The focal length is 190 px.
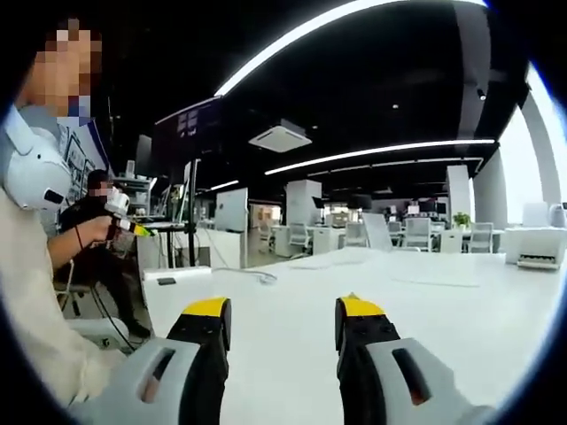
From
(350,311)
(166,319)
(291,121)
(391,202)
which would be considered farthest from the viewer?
(391,202)

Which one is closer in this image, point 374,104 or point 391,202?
point 374,104

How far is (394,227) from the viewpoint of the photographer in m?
4.622

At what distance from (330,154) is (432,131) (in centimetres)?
252.9

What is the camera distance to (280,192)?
5138 millimetres

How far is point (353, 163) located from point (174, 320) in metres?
5.030

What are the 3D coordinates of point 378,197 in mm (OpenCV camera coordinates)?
(2766, -537, 4872)

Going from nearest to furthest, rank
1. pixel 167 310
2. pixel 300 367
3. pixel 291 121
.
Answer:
pixel 300 367 < pixel 167 310 < pixel 291 121

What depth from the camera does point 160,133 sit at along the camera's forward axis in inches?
38.53

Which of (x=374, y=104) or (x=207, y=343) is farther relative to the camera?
(x=374, y=104)

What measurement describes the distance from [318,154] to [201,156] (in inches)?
152.42

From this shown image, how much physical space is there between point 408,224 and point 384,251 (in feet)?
7.043

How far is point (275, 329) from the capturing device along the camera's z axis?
0.261 metres

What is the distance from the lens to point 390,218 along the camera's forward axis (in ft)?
15.307

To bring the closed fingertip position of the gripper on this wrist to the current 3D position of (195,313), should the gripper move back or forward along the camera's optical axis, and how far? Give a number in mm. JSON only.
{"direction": "back", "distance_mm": 45}

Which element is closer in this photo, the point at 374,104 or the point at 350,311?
the point at 350,311

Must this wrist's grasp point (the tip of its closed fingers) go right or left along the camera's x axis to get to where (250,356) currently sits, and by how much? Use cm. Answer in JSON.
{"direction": "left", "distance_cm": 5.3}

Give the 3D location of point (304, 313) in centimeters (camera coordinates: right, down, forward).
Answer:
(4.1, 18.8, 32.1)

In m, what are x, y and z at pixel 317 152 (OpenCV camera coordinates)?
(0.864, -1.561, 4.399)

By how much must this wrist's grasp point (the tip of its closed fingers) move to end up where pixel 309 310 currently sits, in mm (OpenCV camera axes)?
(42, 133, 207)

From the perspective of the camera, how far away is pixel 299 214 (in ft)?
16.468

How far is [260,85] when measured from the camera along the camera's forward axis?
2.194 meters

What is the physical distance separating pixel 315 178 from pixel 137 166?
474.3 cm

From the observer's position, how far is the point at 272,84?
85.90 inches

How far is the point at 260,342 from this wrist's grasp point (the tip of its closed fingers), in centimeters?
16.6

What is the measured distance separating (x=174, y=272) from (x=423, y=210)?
19.277 ft

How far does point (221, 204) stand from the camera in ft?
9.889
